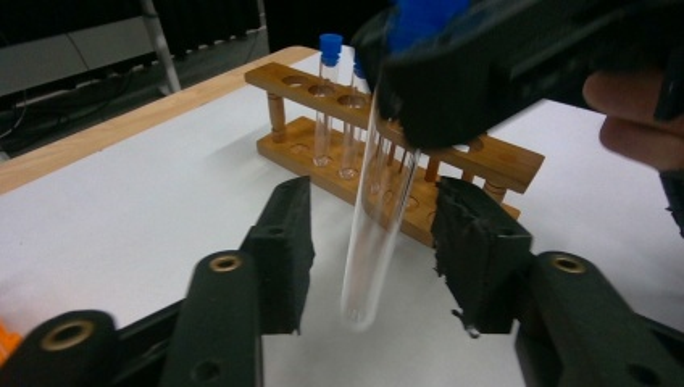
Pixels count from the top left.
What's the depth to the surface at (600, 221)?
290 mm, roughly.
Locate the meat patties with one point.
This photo doesn't show any meat patties.
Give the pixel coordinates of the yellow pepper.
There isn't a yellow pepper in this view.
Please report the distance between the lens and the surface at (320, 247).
Close to 268 mm.
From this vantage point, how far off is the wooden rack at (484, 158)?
Somewhere near 211 mm.
